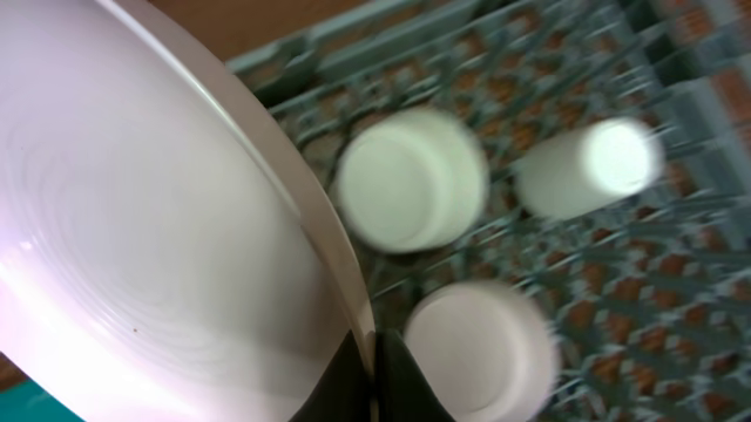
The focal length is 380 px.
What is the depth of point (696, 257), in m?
0.386
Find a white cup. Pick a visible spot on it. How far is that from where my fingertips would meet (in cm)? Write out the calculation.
Where the fingertips would meet: at (371, 349), depth ≈ 9.5 cm
White cup: at (413, 168), depth ≈ 27.4 cm
Forward = object depth - fingertip depth = 27.4 - 9.5 = 17.9 cm
Right of the fingertips ≈ 3.0 cm
Down from the fingertips ≈ -6.5 cm
Total distance = √(forward² + right² + down²) = √(17.9² + 3.0² + (-6.5)²) = 19.3 cm
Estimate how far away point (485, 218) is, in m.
0.383
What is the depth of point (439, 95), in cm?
39.1
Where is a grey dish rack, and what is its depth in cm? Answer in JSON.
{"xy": [541, 66], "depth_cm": 39.9}
